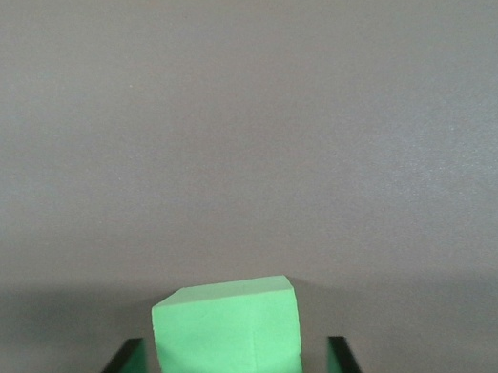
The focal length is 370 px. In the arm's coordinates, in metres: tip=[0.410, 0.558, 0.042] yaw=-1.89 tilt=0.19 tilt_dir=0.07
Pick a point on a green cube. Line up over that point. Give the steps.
Green cube: at (231, 360)
Where the gripper would land: (237, 346)
Error right in the image: about 0.000 m
Error up in the image: about 0.000 m
Image right, in the arm's axes = (cos(yaw), sin(yaw)) = (cos(-1.89), sin(-1.89)) = (-0.314, -0.949)
Image up, in the arm's axes = (-sin(yaw), cos(yaw)) = (0.949, -0.314)
Move = error right * image right + error up * image up = 0.000 * (-0.314, -0.949) + 0.000 * (0.949, -0.314) = (0.000, 0.000) m
Target = tip + move = (0.410, 0.558) + (0.000, 0.000) = (0.410, 0.558) m
Length of the move = sqrt(0.000^2 + 0.000^2) = 0.000 m
Lined up before moving (within 0.02 m)? 0.000 < 0.02, so yes
